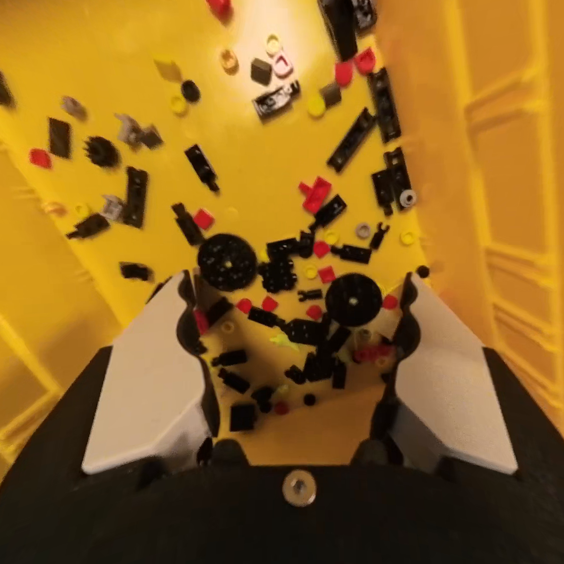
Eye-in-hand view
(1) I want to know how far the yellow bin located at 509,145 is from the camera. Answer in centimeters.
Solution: 7.6 centimeters
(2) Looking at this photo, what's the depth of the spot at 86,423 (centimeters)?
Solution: 6.6 centimeters
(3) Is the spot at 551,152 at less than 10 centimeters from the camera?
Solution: yep
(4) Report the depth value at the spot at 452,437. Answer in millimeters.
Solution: 57 millimeters
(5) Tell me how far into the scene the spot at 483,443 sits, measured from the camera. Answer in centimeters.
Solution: 5.6 centimeters
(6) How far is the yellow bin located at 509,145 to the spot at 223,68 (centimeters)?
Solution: 12.0 centimeters
